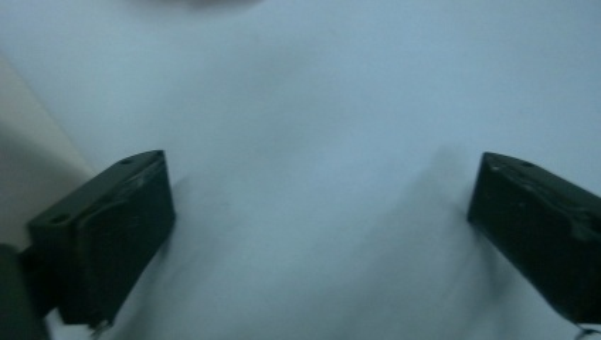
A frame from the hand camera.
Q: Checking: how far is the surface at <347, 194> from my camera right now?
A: 9.9 cm
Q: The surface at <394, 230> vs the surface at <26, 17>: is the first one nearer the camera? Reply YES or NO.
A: YES
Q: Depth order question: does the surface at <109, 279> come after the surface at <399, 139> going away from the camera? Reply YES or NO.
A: NO
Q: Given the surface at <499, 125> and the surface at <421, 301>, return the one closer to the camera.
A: the surface at <421, 301>
